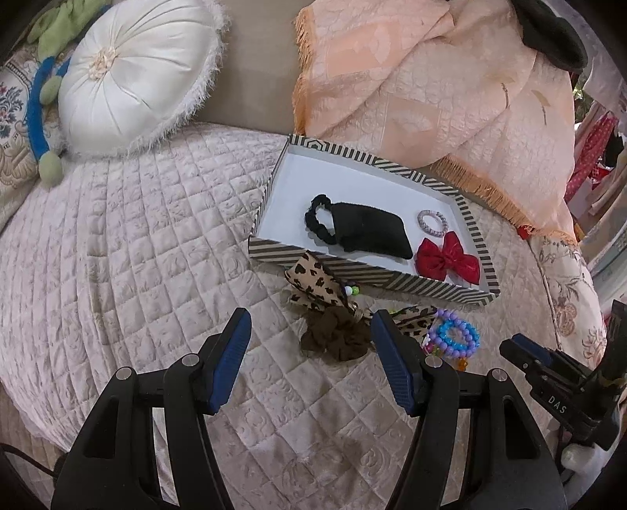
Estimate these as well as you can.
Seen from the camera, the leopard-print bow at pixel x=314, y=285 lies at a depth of 20.0 centimetres.
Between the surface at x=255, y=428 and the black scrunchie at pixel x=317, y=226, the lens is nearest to the surface at x=255, y=428.
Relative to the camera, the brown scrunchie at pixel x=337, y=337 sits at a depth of 19.4 centimetres.
